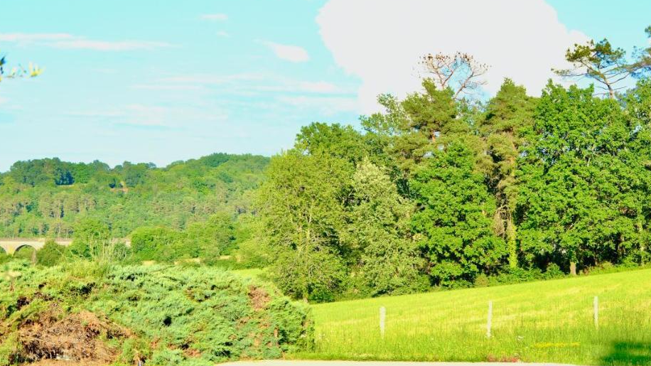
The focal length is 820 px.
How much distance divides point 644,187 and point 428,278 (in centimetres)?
1543

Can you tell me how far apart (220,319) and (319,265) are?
36615mm

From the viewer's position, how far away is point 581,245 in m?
54.5

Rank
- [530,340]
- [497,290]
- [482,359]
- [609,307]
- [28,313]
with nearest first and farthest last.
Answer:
[28,313]
[482,359]
[530,340]
[609,307]
[497,290]

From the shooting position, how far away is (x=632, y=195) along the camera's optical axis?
53087 millimetres

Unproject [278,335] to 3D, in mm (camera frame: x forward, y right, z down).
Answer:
(16856, -972, 3126)

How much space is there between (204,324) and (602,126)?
44815mm

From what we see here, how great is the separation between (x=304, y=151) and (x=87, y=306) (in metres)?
41.4

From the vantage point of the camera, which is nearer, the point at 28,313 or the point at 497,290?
the point at 28,313

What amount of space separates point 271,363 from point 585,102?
44.2 m

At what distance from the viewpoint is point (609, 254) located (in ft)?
187

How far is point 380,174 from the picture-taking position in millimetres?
54646

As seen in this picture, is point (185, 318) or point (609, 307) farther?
point (609, 307)

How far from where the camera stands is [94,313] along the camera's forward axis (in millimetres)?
14620

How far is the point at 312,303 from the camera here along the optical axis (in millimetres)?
52103

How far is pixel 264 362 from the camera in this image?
1603cm

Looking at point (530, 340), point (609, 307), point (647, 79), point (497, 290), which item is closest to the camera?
point (530, 340)

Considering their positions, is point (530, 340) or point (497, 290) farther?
point (497, 290)

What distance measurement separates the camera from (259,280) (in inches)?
685

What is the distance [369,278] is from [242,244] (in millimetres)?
8759

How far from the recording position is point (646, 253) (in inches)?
2123

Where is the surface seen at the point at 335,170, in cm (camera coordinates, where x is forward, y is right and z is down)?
(5400, 63, -84)

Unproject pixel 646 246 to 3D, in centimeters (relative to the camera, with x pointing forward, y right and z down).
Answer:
(5503, 2141, 427)
